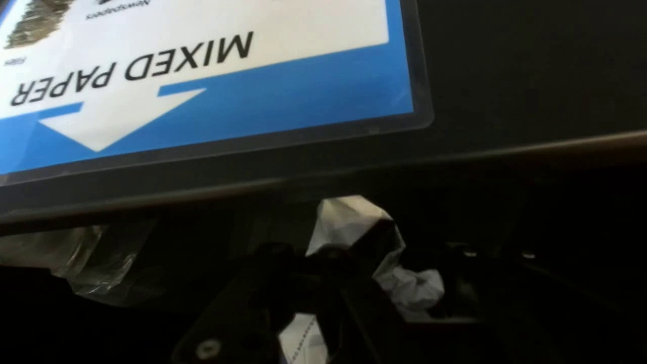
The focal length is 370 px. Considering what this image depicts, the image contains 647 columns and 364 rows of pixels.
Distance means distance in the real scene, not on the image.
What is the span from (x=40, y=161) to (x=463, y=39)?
0.199 m

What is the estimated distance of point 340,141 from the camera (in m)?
0.139

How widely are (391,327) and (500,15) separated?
13.2 centimetres

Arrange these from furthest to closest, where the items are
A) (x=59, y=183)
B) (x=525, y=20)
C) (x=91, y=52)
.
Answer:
(x=91, y=52) > (x=59, y=183) > (x=525, y=20)

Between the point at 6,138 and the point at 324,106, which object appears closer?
the point at 324,106

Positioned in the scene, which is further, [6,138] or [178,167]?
[6,138]

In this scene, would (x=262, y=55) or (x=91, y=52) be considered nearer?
(x=262, y=55)

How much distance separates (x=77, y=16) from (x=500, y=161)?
264mm

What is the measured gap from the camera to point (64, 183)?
166 mm

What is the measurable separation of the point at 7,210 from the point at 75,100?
0.204 ft

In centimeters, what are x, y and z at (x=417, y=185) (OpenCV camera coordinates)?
(3.3, 0.0, 13.3)

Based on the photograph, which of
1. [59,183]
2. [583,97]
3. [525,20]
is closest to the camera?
[583,97]

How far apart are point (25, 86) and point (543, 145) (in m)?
0.263

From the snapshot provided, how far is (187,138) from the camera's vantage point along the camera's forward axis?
0.522 feet

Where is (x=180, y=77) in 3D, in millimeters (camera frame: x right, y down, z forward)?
(-70, -52, 180)

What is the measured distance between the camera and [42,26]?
243 millimetres

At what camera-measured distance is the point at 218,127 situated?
0.157 m

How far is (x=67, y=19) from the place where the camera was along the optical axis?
23.8 centimetres

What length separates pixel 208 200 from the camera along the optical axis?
0.149 meters

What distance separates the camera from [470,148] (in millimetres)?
125

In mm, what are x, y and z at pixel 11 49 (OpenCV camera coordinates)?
(-201, -86, 238)

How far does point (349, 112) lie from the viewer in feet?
0.472

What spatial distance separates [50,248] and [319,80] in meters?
0.270
